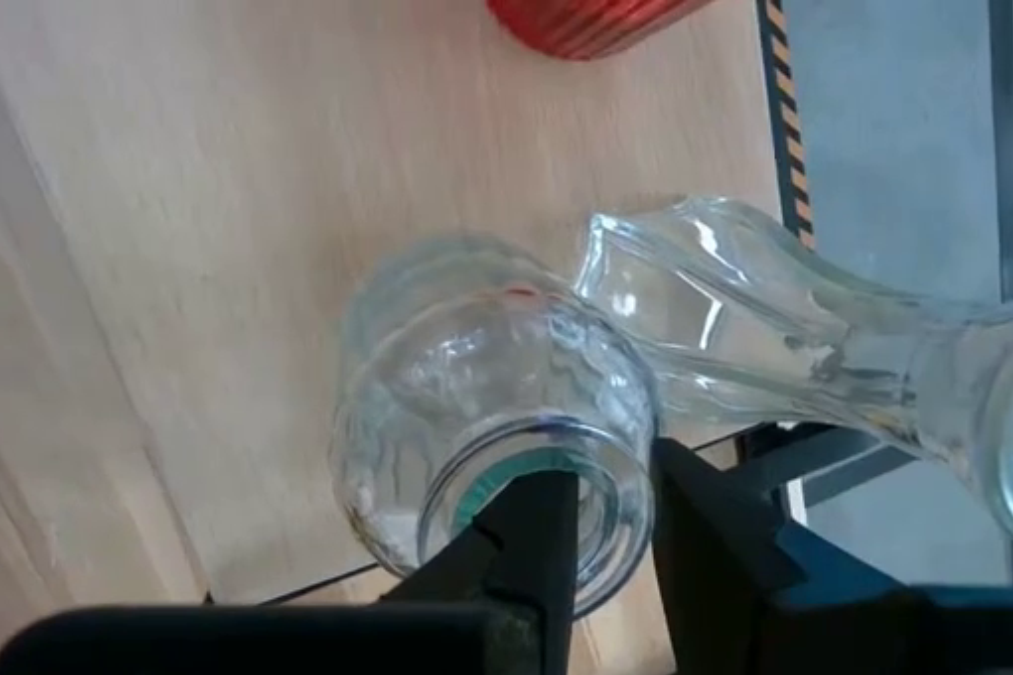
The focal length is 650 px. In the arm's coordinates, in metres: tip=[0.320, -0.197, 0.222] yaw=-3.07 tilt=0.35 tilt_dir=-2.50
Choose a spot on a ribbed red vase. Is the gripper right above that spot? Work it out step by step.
Ribbed red vase: pixel (590, 36)
Going straight down, the gripper lands at: (611, 466)
Offset right in the image ≈ 0.019 m, ignoring height (the point only appears left of the landing spot because of the viewpoint)
Offset up in the image ≈ 0.088 m
Image right, in the arm's axes = (cos(yaw), sin(yaw)) = (cos(-3.07), sin(-3.07)) = (-0.997, -0.072)
Image up, in the arm's axes = (-sin(yaw), cos(yaw)) = (0.072, -0.997)
Move = offset right · image right + offset up · image up = 0.019 · (-0.997, -0.072) + 0.088 · (0.072, -0.997) = (-0.013, -0.089) m
Target = tip + move = (0.320, -0.197) + (-0.013, -0.089) = (0.307, -0.286) m
Length of the move = √((-0.013)² + (-0.089)²) = 0.090 m
Lined up (within 0.02 m)? 0.090 ≥ 0.02, so no
